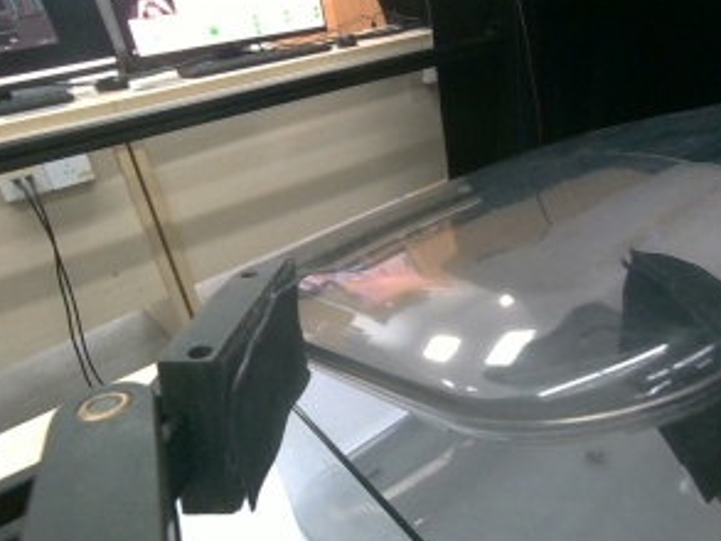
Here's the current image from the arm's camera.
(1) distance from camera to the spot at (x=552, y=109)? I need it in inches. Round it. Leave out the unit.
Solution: 53
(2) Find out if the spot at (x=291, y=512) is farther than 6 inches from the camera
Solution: Yes.
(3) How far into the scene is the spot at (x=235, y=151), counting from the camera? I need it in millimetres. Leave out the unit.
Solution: 1427
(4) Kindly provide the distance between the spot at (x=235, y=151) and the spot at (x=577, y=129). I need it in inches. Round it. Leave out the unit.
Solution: 36
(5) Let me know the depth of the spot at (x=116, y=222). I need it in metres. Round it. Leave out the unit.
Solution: 1.30
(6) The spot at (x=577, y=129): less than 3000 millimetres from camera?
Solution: Yes.
